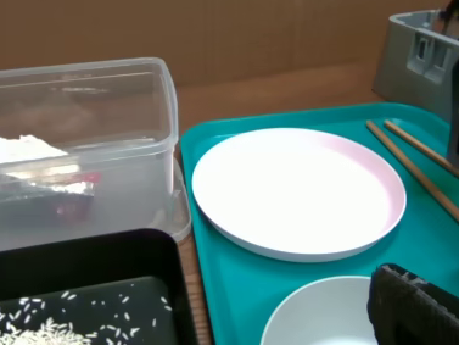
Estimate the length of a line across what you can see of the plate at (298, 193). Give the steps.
Real size ≈ 18.1 cm
Edges: (194, 195), (404, 195)
Size in pixels = 404 - 194 = 210 px
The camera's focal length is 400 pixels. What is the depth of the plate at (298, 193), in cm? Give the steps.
Depth = focal length · real size / size in pixels = 400 · 18.1 / 210 = 34.5 cm
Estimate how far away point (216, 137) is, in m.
0.476
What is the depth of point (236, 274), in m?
0.300
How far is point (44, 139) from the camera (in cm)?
45.9
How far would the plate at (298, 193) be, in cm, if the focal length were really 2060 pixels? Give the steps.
Depth = focal length · real size / size in pixels = 2060 · 18.1 / 210 = 177.6 cm
